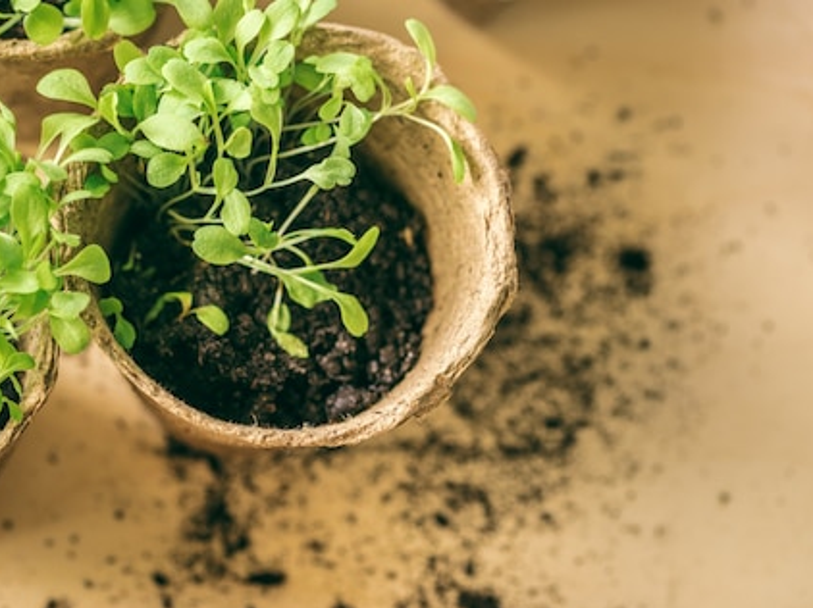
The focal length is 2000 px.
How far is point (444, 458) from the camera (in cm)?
41.4
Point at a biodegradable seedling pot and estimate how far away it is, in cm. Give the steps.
Position in the image: (447, 245)
Opposite edges: (193, 445), (490, 149)
Size in the image = √((490 − 193)² + (445 − 149)²) = 419 px
Real size ≈ 7.6 cm
Distance = focal length × real size / size in the image = 2000 × 7.6 / 419 = 36.3 cm
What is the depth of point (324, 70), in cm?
34.5
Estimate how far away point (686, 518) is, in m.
0.416
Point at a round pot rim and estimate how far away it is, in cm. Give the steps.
Position in the image: (419, 378)
Opposite edges: (234, 447), (499, 166)
Size in the image = √((499 − 234)² + (447 − 166)²) = 386 px
Real size ≈ 6.8 cm
Distance = focal length × real size / size in the image = 2000 × 6.8 / 386 = 35.2 cm
